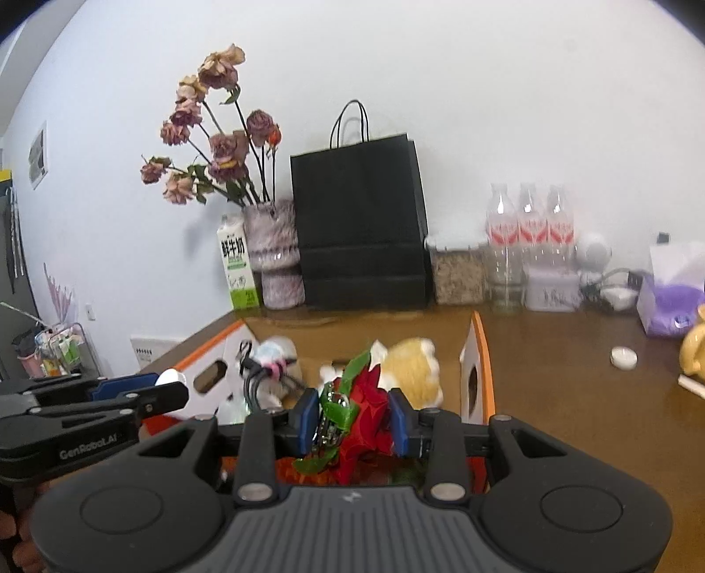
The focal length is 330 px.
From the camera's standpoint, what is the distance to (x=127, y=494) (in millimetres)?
45

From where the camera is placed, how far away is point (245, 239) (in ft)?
2.383

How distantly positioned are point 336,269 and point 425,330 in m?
0.302

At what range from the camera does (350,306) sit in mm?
665

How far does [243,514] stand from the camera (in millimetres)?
47

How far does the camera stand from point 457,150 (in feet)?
1.932

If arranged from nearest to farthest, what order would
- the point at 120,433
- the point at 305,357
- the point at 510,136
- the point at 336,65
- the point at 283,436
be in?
the point at 283,436
the point at 120,433
the point at 305,357
the point at 510,136
the point at 336,65

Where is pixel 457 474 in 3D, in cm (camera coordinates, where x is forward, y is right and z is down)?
(6.1, 2.2, 3.3)

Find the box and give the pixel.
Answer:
(478, 353)

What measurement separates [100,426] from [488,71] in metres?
0.785

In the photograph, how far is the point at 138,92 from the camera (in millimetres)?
752

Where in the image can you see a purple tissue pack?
(670, 304)

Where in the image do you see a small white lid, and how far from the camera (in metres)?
(624, 357), 0.320 metres

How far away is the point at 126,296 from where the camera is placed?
3.656 feet

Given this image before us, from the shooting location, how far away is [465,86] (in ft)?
1.721

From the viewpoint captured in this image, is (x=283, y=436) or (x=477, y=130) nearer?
(x=283, y=436)

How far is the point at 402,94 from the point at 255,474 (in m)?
0.733

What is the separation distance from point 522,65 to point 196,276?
104.9cm

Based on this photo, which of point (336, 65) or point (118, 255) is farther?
point (118, 255)

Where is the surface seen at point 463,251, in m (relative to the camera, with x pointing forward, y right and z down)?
(0.562, 0.198, -0.120)
